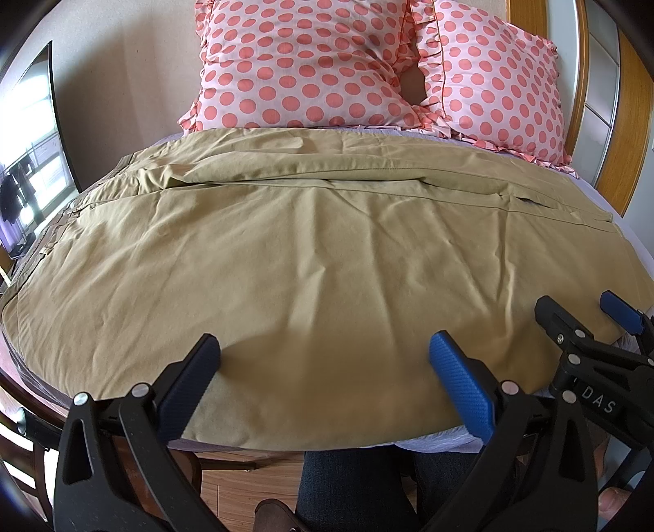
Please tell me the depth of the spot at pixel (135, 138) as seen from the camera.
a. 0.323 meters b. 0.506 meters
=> b
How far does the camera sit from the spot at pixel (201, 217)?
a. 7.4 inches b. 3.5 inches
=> a
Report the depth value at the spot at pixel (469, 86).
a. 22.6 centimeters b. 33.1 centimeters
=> b
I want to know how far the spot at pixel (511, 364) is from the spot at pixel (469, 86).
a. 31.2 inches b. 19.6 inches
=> b
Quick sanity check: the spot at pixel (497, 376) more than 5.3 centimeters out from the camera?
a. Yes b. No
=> a
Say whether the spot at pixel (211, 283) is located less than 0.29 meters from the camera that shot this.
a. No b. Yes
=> b
